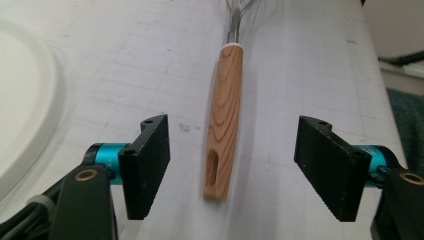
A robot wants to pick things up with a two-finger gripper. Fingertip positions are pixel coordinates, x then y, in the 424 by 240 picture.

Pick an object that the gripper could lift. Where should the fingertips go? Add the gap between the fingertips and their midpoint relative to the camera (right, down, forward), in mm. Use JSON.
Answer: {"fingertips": [[195, 112], [252, 120]], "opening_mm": 43, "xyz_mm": [9, -3, 163]}

